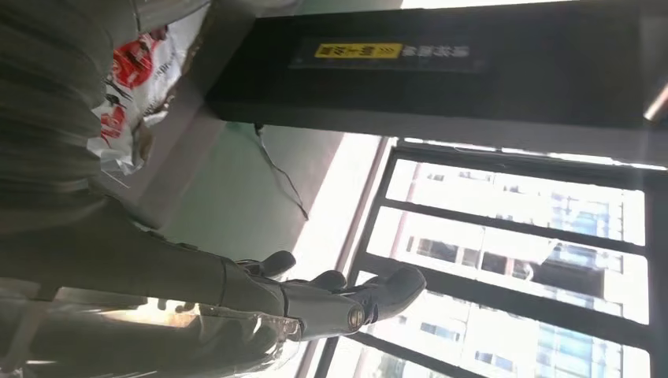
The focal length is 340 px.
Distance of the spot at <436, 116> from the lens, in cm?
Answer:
The spot at <436, 116> sits about 27.4 cm away.
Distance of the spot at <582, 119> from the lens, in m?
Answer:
Roughly 0.235 m from the viewpoint.
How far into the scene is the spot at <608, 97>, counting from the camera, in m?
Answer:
The depth is 0.236 m.
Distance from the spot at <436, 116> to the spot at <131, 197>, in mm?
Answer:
Around 280 mm.
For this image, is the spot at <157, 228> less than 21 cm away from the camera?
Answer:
no
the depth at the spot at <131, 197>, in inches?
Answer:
It's 12.2 in away.
